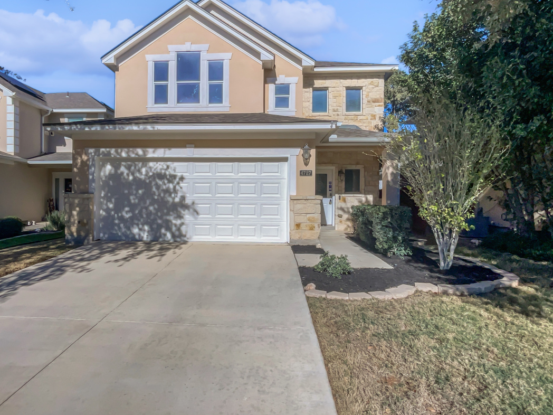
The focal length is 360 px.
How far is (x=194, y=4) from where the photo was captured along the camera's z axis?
10567 millimetres

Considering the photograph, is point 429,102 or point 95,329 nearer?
point 95,329

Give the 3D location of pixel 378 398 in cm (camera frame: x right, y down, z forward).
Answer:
(83, 157, 323)

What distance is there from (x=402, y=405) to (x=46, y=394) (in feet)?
9.70

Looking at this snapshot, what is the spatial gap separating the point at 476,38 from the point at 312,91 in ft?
21.9

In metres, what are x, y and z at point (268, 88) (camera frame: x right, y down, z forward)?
(-0.31, -4.18, 12.27)

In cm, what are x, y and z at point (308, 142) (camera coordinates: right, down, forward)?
(86, -180, 986)

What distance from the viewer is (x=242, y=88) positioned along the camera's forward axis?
10827 mm

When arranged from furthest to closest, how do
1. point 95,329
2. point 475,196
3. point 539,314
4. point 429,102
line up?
point 429,102, point 475,196, point 539,314, point 95,329

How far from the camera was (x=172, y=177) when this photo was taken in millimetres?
9640

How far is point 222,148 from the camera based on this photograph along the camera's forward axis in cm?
947

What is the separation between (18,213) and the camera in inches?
594

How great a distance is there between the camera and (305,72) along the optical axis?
45.4ft

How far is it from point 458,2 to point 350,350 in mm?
7795

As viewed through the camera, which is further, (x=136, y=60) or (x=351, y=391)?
(x=136, y=60)

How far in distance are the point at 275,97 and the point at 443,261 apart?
7726 millimetres

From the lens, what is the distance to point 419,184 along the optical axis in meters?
7.39

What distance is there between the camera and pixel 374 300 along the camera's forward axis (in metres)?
5.58

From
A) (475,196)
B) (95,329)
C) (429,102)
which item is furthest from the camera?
(429,102)

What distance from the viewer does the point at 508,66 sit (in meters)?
7.29

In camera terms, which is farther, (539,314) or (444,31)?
(444,31)

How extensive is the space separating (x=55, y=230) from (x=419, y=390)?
13365 millimetres

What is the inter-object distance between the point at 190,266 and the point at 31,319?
10.2 ft
